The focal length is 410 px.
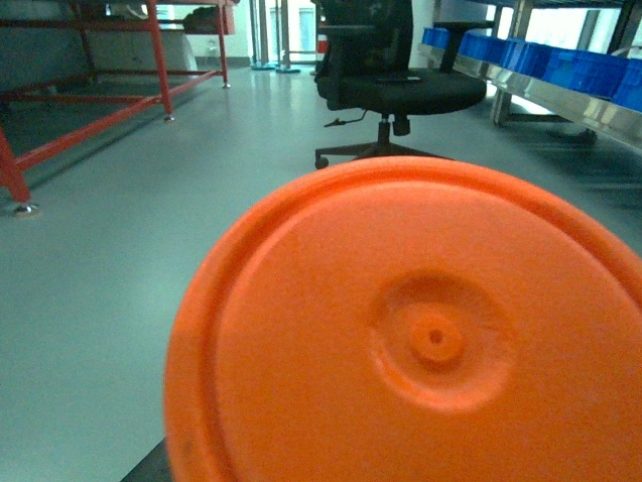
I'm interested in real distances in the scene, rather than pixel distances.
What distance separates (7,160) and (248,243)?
169.6cm

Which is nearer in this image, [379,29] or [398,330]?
[398,330]

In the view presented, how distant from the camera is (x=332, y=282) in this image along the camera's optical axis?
0.08 meters

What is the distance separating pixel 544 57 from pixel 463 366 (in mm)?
2327

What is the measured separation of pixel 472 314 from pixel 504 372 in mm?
12

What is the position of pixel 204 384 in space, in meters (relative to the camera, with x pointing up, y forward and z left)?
(-0.026, 0.073, 0.021)

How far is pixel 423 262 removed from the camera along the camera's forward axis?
7.9cm

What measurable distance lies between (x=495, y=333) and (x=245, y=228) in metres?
0.05

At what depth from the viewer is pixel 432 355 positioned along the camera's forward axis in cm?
7.2

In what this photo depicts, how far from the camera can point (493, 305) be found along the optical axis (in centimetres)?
7.7

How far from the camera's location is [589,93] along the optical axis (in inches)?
63.75

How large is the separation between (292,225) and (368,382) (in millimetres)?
35

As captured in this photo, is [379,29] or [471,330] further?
[379,29]

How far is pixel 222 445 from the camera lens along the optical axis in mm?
70

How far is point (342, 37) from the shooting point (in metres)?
1.33

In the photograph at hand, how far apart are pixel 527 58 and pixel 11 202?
2.40 metres

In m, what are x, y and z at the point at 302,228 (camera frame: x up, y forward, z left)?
(0.003, 0.084, 0.004)

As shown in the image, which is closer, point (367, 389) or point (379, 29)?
point (367, 389)

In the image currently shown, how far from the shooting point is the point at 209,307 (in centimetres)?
7.9

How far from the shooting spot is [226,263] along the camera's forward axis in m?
0.08

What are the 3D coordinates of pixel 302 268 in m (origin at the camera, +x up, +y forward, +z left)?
(-0.006, 0.081, 0.004)
